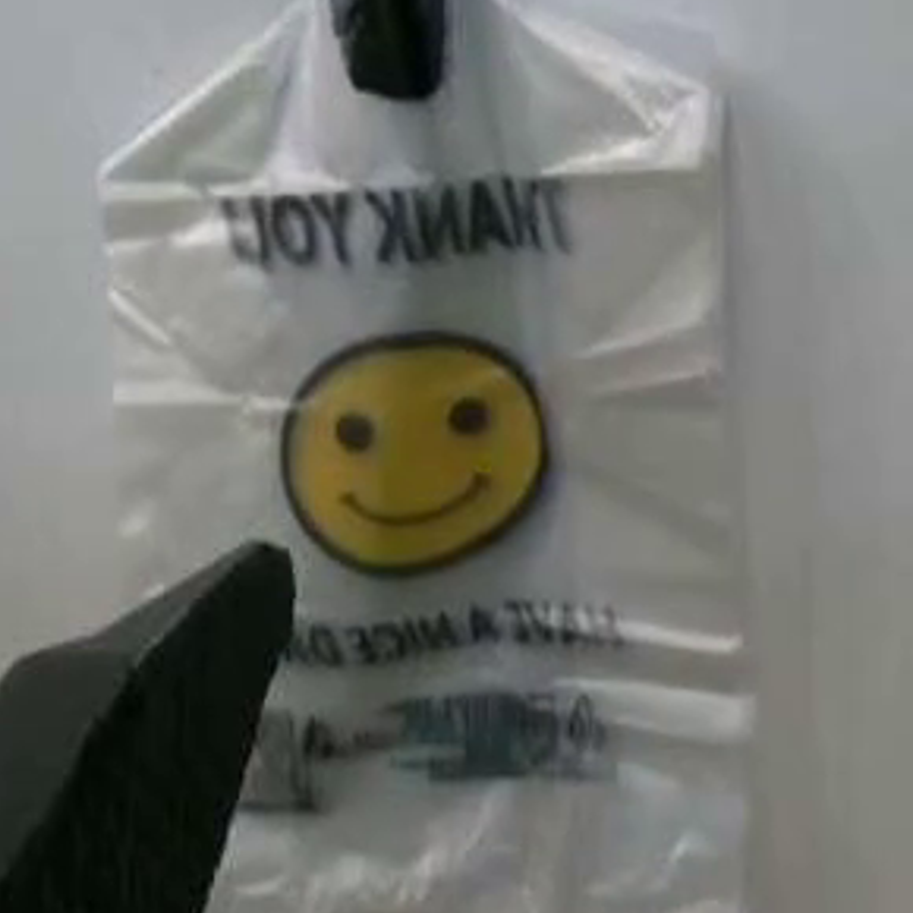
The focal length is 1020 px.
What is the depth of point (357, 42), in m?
0.440
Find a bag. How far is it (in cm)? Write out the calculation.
Position in the image: (436, 530)
Endpoints: (123, 484), (727, 452)
Size in pixels = sqrt((727 - 123)**2 + (484 - 452)**2) = 605 px
True size ~ 29.3 cm
Depth = focal length * true size / size in pixels = 1020 * 29.3 / 605 = 49.4 cm
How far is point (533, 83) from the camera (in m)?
0.445
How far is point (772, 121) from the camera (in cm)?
45.8
